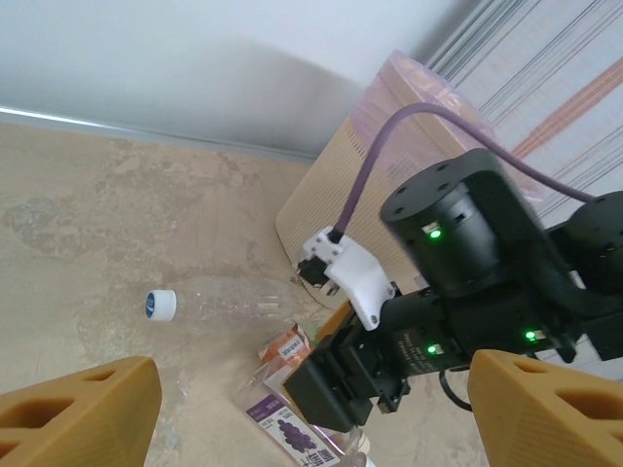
**Checking: how far is the white cap @ x=161, y=304 from my camera right now? Round it. Write numbers in words.**
Thirty-seven centimetres

**From this photo, how wide is the white cap @ x=161, y=304? Round it. Write numbers in words.**
Three centimetres

